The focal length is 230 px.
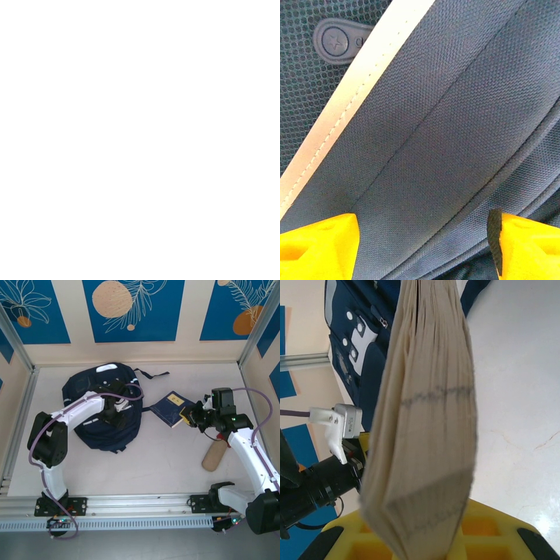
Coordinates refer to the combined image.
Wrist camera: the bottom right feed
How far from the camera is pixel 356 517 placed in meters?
0.069

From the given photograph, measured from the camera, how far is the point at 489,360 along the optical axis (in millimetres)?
286

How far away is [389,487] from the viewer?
54mm

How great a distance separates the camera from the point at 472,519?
7.1 cm

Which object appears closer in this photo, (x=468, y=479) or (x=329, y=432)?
(x=468, y=479)

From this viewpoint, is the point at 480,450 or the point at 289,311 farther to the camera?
the point at 289,311

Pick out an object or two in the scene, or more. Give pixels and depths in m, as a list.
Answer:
- books [425,426]: 0.058 m
- backpack [346,315]: 0.430 m

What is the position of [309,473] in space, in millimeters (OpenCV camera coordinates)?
(-145, 71, 304)

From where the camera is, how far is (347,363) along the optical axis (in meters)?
0.496

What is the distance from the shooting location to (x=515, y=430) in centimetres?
28.0

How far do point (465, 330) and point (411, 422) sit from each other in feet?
0.107

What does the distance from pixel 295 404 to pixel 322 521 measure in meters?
0.408

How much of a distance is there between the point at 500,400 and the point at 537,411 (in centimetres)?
4.9

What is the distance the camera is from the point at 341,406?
0.979 feet

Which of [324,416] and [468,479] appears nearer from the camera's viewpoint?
[468,479]

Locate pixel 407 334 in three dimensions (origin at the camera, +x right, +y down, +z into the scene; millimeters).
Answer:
(-3, -24, 63)

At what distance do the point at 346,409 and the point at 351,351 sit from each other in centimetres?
20.4

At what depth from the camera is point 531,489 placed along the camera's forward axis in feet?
0.924
